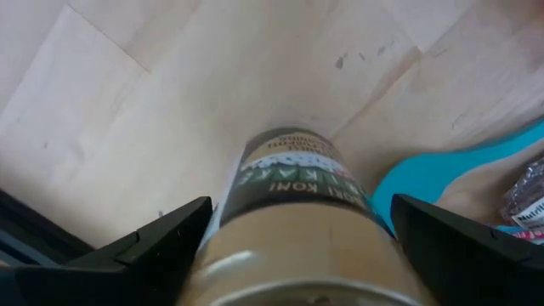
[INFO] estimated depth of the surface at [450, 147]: 0.143 metres.
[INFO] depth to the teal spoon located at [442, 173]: 0.143 metres.
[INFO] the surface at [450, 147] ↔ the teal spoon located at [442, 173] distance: 0.014 metres.
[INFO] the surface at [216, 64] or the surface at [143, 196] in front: The surface at [216, 64].
